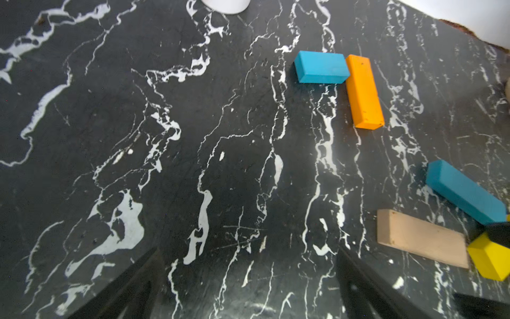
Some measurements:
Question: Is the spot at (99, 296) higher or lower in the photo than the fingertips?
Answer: lower

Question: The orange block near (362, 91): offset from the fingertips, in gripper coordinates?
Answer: right by 130 millimeters, up by 57 millimeters, forward by 153 millimeters

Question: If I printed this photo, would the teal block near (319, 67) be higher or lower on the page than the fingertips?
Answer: higher

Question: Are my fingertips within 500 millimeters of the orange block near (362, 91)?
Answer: yes

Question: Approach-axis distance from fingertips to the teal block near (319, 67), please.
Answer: 159 millimeters

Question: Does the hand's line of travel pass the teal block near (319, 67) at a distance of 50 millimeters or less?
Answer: no

